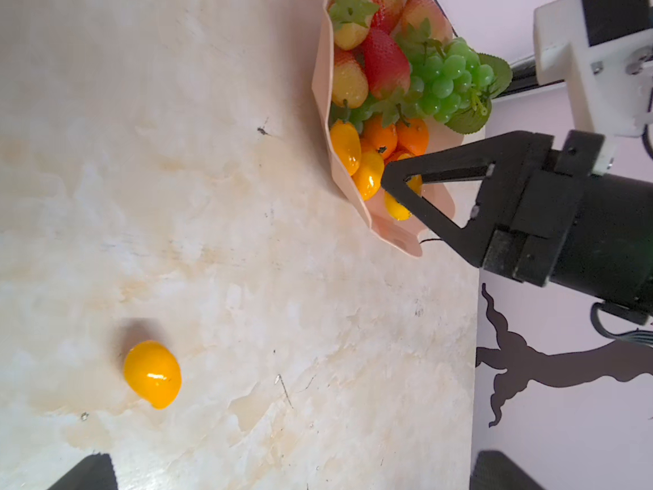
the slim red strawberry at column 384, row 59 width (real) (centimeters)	3.2
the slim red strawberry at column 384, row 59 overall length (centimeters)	5.0
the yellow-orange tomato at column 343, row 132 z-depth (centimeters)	29.0
